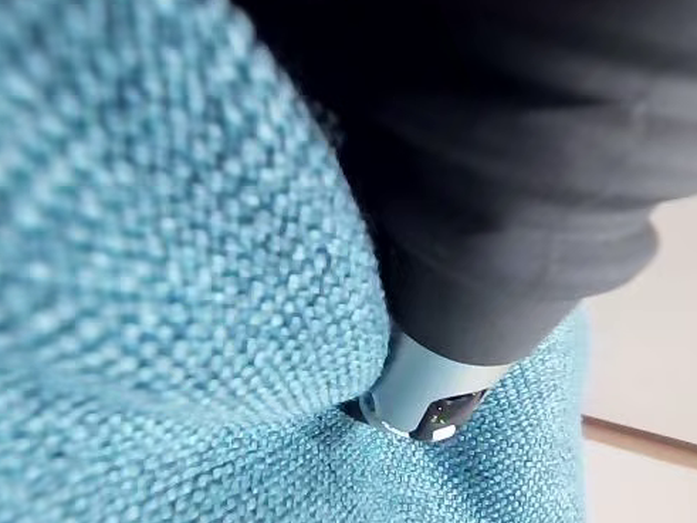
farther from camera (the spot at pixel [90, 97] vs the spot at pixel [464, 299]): the spot at pixel [464, 299]
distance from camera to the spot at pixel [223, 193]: 0.055 m
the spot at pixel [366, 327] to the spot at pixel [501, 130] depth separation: 0.020 m
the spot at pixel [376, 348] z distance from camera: 0.079 m
